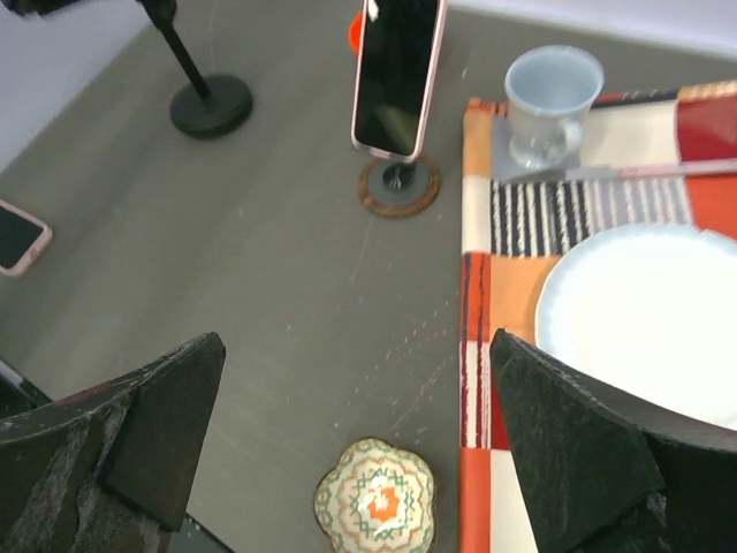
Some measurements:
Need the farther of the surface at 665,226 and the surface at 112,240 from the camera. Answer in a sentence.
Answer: I think the surface at 112,240.
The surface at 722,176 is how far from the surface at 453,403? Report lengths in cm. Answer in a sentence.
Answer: The distance is about 35.3 cm.
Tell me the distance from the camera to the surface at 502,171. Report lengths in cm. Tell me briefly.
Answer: 49.4 cm.
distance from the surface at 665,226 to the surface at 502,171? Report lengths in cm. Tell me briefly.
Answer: Estimated: 16.8 cm.
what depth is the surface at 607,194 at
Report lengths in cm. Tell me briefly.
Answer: Close to 46.1 cm.
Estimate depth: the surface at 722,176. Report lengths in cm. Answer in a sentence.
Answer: Its depth is about 44.5 cm.
